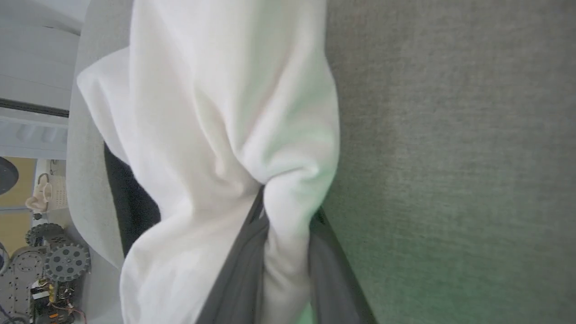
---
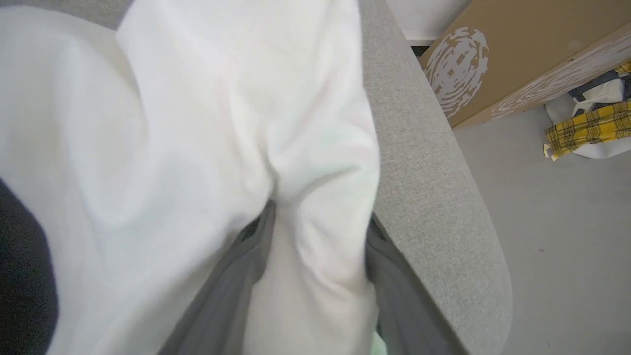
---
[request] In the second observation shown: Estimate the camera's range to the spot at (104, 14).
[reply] 0.156 m
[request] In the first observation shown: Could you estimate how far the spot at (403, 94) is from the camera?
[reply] 0.101 m
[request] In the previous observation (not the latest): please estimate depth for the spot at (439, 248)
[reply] 0.093 m
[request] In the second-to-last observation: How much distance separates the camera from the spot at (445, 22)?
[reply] 0.095 m
